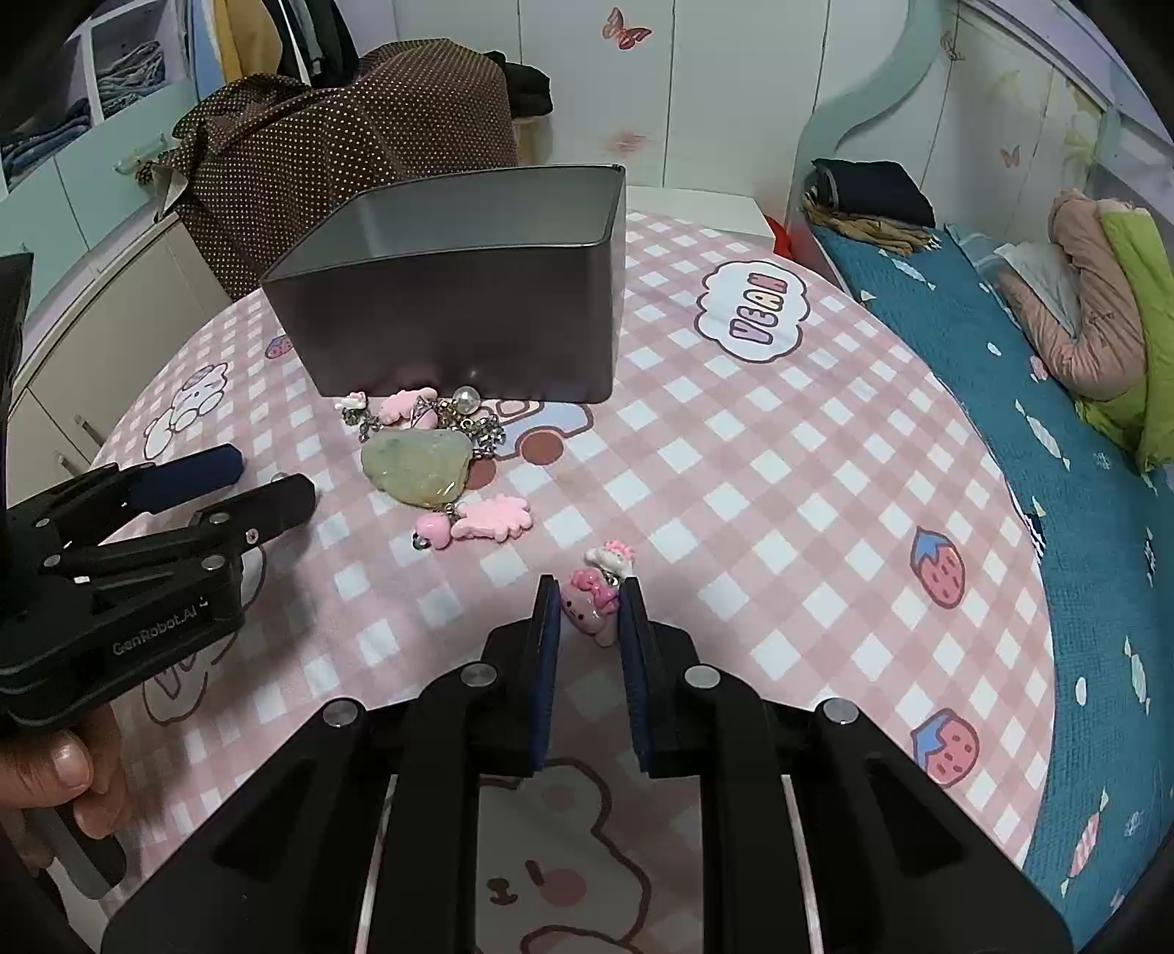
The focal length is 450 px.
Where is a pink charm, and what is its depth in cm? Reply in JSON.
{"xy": [499, 518], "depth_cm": 14.2}
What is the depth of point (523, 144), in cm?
99.8
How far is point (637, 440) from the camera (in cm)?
16.5
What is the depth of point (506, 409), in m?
0.176
